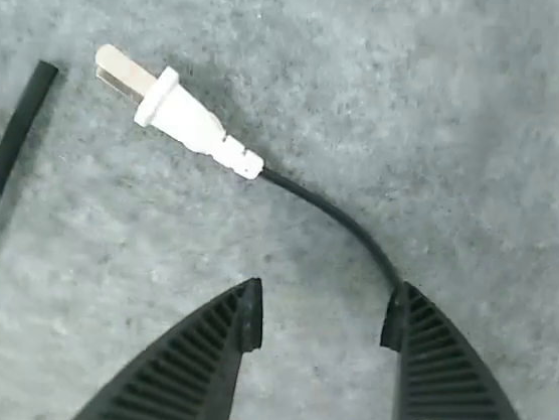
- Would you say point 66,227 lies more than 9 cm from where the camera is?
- Yes
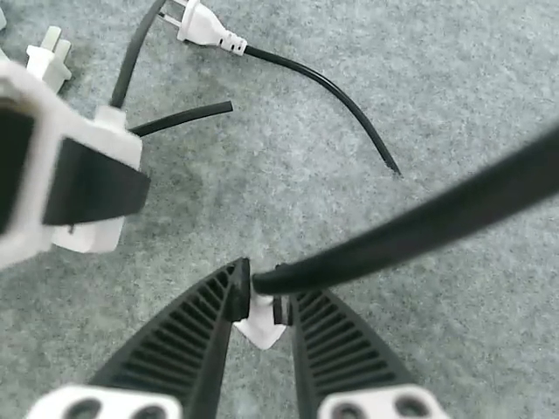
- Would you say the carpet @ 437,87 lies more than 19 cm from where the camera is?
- Yes
